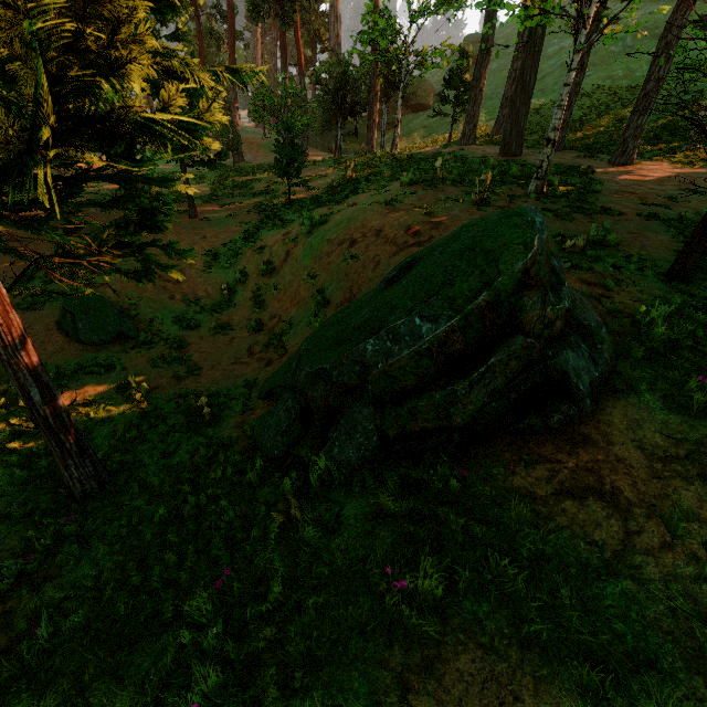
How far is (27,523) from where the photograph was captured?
234 inches

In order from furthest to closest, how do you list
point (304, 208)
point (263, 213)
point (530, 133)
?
point (530, 133), point (263, 213), point (304, 208)

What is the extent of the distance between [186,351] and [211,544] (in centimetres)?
731

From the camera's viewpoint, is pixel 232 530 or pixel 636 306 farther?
pixel 636 306

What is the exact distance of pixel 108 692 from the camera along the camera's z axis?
3271mm

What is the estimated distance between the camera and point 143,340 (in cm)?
1077

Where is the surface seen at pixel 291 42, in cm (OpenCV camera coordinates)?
(-1172, -5839, 6638)

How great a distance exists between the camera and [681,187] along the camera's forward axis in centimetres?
1128

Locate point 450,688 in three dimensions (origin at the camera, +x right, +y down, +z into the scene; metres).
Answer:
(0.70, 2.41, 2.54)

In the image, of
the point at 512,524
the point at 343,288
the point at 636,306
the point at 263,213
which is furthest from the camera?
the point at 263,213

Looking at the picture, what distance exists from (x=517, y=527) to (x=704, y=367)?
130 inches

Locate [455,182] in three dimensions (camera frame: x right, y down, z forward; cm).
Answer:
(340, -567, 1175)

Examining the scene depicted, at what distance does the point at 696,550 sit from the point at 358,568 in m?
2.80

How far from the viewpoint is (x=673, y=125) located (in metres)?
18.9

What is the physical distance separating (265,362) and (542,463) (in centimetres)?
759

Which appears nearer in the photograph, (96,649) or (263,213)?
(96,649)

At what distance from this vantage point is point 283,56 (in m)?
30.4

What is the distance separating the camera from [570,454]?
368cm

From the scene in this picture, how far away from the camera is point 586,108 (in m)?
26.0

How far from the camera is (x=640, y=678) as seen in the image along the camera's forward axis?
238 cm

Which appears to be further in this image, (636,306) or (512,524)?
(636,306)

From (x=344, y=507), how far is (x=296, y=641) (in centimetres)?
133

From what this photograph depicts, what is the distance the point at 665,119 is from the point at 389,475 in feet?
93.3
